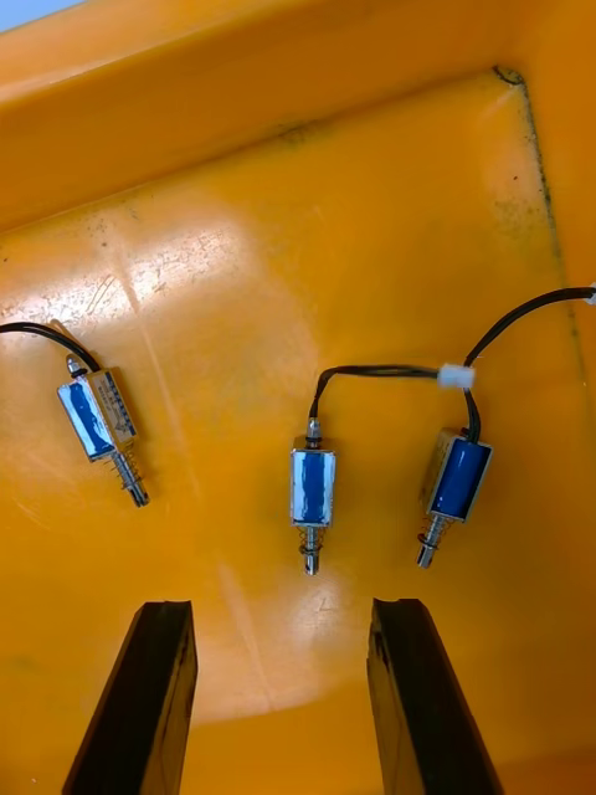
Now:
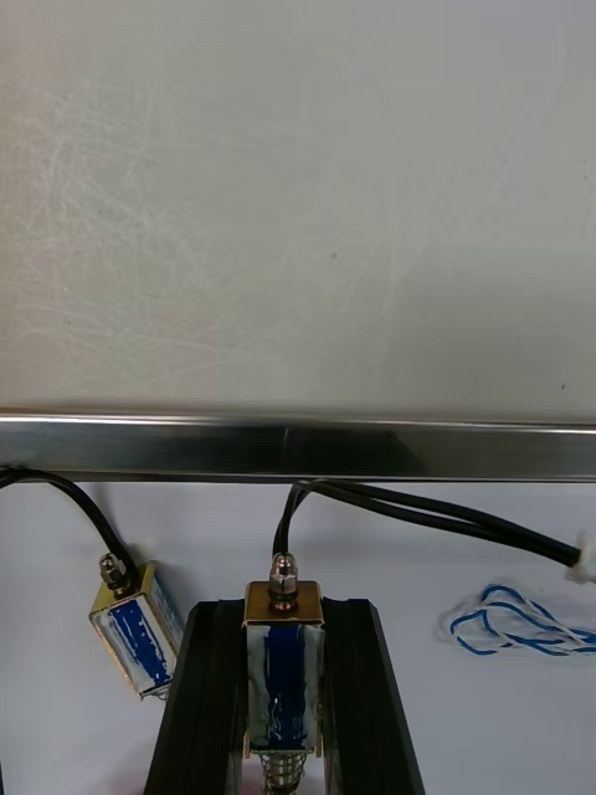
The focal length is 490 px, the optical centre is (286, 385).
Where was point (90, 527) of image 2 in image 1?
out of view
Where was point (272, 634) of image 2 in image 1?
moved
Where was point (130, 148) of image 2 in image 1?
out of view
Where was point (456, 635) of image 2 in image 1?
out of view
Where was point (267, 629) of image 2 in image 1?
moved
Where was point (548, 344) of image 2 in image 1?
out of view
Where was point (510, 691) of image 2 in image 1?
out of view
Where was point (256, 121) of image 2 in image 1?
out of view
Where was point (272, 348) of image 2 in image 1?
out of view
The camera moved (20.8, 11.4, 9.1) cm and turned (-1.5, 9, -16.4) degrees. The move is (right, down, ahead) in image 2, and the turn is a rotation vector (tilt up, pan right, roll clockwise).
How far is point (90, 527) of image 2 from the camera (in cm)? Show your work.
Same point in image 1: out of view, so can't triangulate
Estimated depth ≈ 13.1 cm
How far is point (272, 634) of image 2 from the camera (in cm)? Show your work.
Same point in image 1: it moved, so can't triangulate
Estimated depth ≈ 9.0 cm
